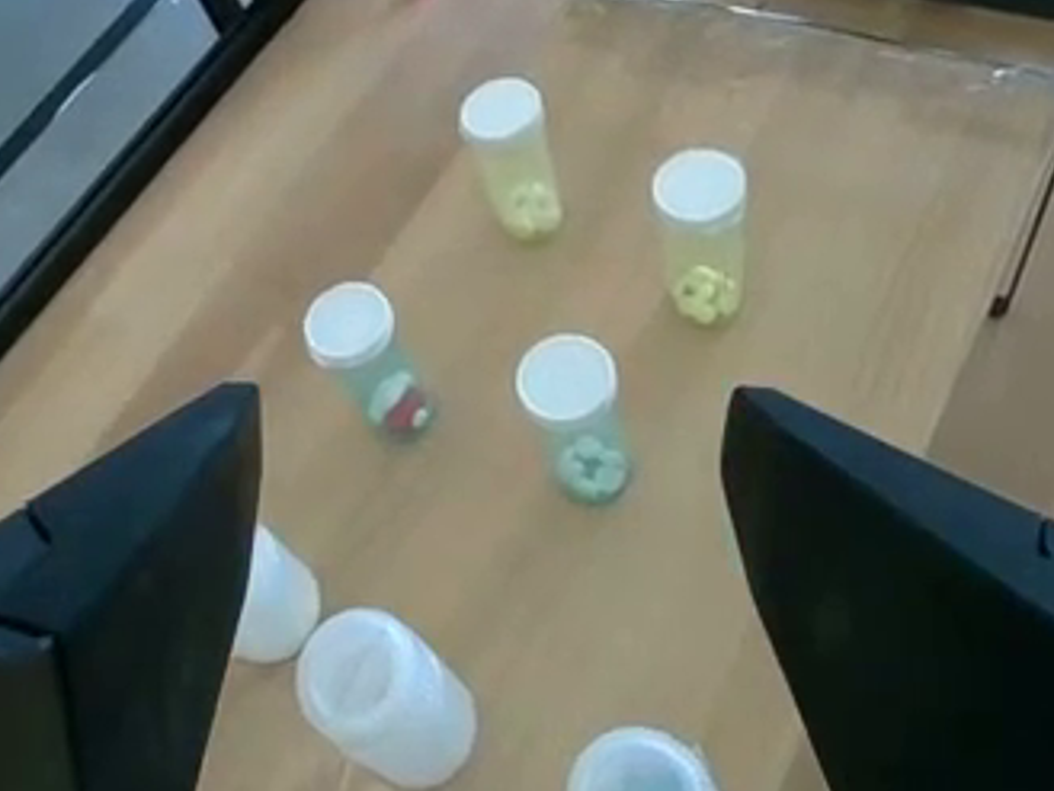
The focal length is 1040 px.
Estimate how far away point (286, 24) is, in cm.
72.6
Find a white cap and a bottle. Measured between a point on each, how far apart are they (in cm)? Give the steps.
White cap: at (347, 325), depth ≈ 30.6 cm
Bottle: at (504, 104), depth ≈ 33.8 cm
Offset across the image ≈ 8.6 cm
Depth offset = 33.8 − 30.6 = 3.2 cm
Straight-line distance = √(offset across the image² + depth offset²) = √(8.6² + 3.2²) = 9.2 cm
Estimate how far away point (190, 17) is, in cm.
221.0
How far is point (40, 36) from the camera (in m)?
2.326
